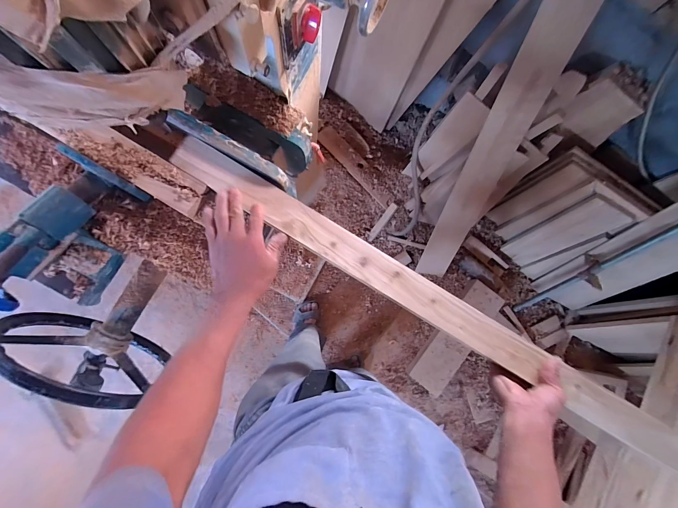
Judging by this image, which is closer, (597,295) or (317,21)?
(317,21)

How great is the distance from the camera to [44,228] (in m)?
0.413

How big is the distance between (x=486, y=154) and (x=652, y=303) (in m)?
0.832

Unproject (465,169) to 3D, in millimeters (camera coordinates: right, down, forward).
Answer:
(416, -278, 972)

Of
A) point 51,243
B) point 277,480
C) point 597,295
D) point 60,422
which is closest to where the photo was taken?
point 277,480

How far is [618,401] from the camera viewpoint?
17.91 inches

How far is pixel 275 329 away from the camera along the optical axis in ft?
4.322

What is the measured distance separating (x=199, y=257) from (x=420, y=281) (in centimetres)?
38.4

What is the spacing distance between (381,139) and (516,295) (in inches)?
37.37

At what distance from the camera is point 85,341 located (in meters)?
0.541

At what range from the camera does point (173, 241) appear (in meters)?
0.513

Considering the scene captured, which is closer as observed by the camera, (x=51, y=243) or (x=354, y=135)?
(x=51, y=243)

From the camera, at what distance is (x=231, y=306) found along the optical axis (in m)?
0.389

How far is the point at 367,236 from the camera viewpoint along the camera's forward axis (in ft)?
4.460

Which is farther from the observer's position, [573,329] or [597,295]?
[573,329]

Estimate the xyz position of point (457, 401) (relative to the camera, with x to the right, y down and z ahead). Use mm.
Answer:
(510, 633, 1266)

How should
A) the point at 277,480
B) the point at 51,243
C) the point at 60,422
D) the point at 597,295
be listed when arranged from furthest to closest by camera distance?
the point at 60,422, the point at 597,295, the point at 51,243, the point at 277,480

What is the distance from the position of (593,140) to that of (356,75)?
2.965ft

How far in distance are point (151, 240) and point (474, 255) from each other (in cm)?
124.6

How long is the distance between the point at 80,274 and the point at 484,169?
1.070 metres

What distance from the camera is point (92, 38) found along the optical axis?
0.231 m

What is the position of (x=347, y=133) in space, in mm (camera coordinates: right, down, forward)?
(41, -558, 1361)

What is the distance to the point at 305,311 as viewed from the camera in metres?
1.321
